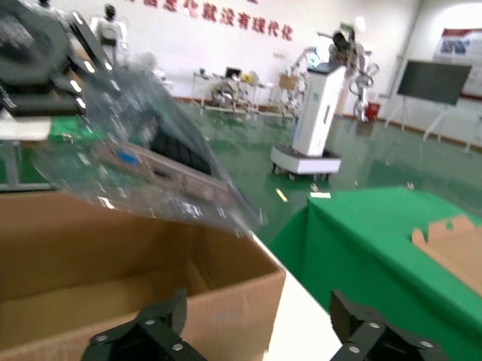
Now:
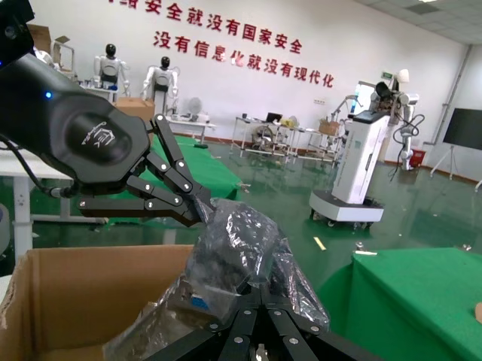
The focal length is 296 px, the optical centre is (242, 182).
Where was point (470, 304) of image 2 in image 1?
[408, 231]
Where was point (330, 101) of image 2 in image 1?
[289, 55]
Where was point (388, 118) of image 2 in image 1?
[344, 69]
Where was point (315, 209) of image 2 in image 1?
[277, 163]
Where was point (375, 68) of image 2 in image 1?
[333, 18]
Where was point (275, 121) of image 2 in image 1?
[234, 76]
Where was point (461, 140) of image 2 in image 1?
[413, 91]
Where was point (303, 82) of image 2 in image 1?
[261, 34]
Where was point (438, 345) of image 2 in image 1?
[379, 267]
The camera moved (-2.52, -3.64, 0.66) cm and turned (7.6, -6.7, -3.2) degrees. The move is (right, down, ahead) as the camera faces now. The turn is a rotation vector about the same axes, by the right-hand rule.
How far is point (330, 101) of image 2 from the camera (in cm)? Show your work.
In image 1: (289, 55)
Lens distortion: small
With the camera's turn undone = (289, 55) rotated by (-7.6, 6.7, 3.2) degrees = (328, 100)
Disparity in x = 328 − 330 = -2 px, too small to triangulate
Depth by eye ≈ 566.8 cm
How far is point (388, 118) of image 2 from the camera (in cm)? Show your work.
In image 1: (344, 69)
Lens distortion: small
With the camera's turn undone = (344, 69) rotated by (-7.6, 6.7, 3.2) degrees = (385, 115)
Disparity in x = 385 − 388 = -3 px, too small to triangulate
Depth by eye ≈ 277.1 cm
